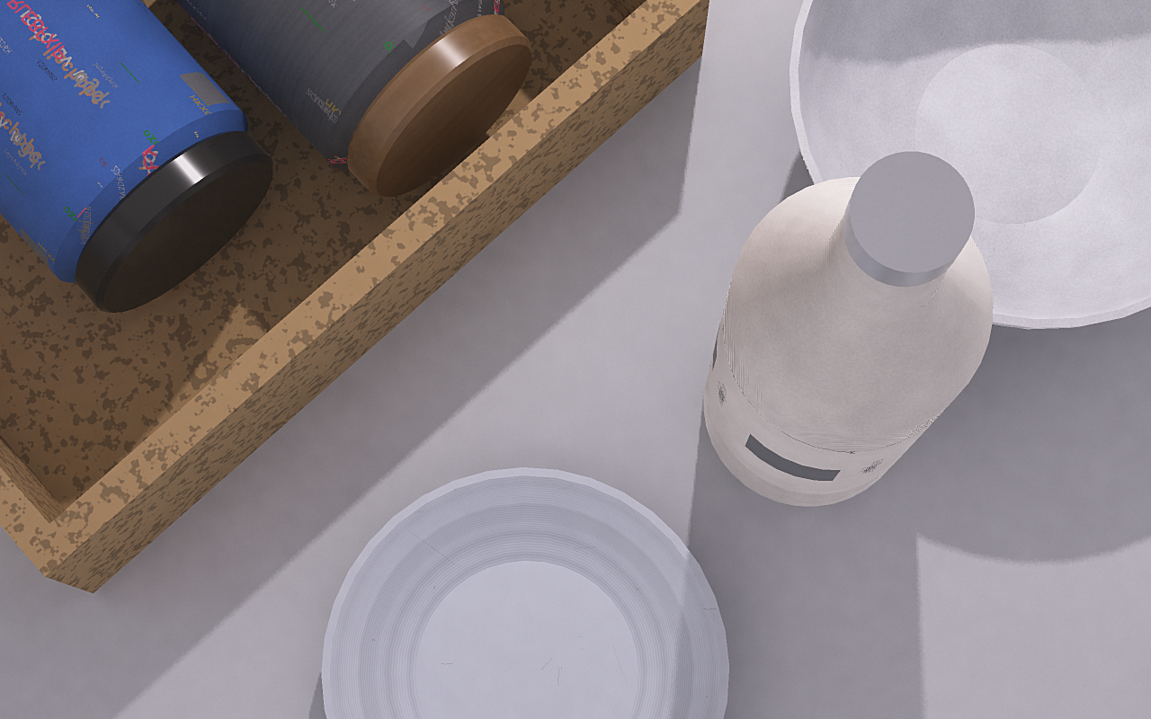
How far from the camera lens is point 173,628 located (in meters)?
0.85

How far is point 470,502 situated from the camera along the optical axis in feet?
2.76

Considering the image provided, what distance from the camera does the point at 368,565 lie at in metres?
0.83

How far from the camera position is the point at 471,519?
84.3 centimetres

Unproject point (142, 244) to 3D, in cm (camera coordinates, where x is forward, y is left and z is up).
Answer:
(79.7, 14.6, 3.9)

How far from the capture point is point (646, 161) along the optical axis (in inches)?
34.66

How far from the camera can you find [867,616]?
85.0 centimetres

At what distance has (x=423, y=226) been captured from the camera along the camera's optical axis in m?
0.80

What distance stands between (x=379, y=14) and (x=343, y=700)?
0.783ft

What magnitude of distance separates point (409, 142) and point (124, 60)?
10.0cm

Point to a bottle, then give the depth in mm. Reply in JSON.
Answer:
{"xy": [847, 330], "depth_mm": 633}

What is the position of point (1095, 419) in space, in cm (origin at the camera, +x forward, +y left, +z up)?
(86.1, -19.0, -2.2)

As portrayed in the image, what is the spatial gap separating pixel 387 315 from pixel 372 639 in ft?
0.38

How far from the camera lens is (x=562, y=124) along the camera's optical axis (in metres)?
0.81

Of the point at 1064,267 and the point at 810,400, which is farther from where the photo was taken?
the point at 1064,267

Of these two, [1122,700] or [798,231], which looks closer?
[798,231]

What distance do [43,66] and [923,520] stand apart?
34.9 cm
